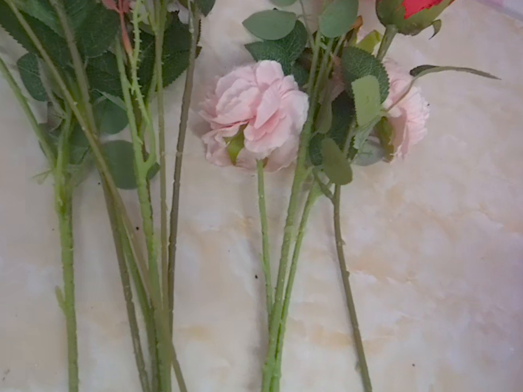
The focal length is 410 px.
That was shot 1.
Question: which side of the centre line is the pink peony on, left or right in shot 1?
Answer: right

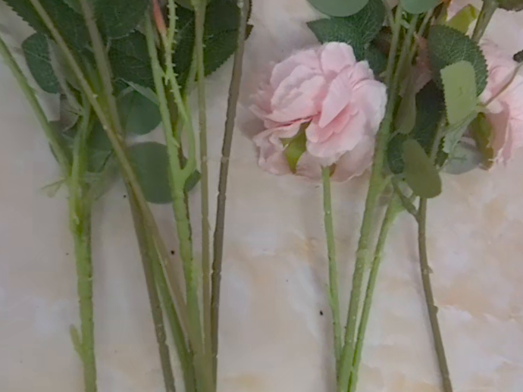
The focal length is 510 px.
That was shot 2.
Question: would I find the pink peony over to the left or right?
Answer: right

